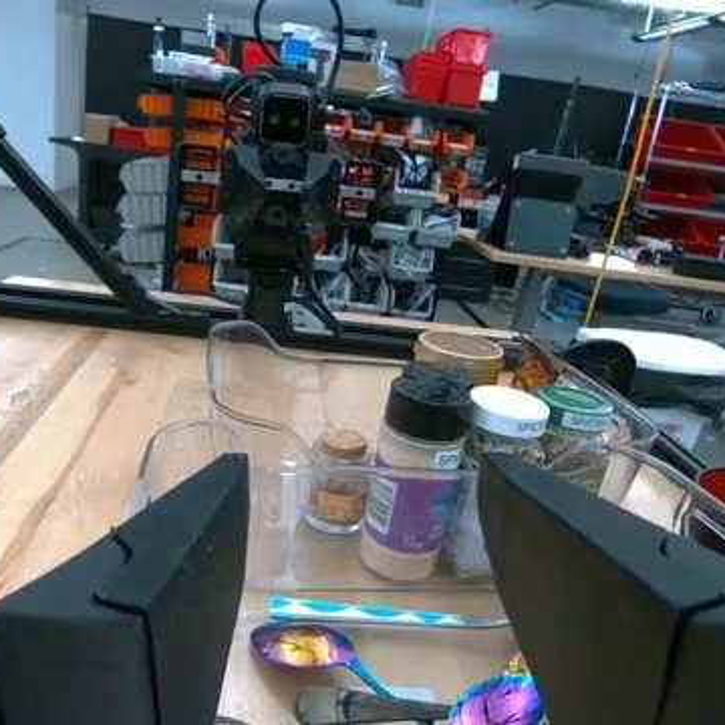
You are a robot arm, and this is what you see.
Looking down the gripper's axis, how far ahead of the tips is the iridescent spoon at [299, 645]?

13.9 centimetres

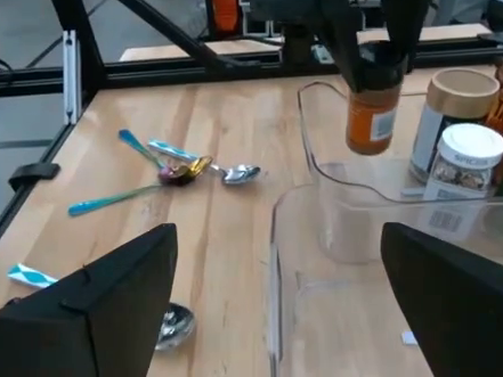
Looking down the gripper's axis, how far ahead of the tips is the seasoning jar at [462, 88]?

25.0 centimetres

